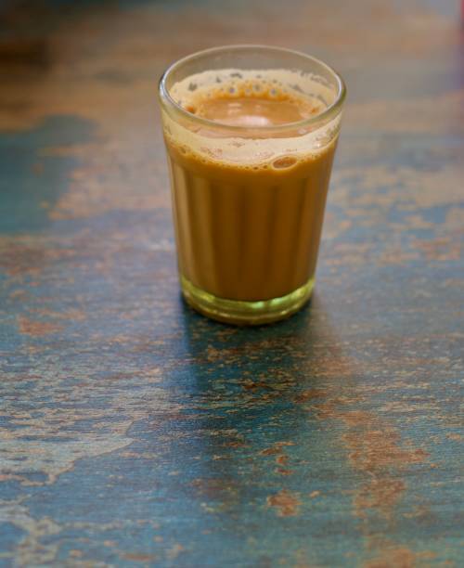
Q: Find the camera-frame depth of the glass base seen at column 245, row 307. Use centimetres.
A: Depth: 40.5 centimetres.
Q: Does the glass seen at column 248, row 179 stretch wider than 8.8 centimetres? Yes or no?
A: No.
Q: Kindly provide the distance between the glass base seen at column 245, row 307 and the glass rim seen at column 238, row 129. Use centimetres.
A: roughly 7.6 centimetres
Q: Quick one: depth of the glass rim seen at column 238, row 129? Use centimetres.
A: The depth is 35.7 centimetres.
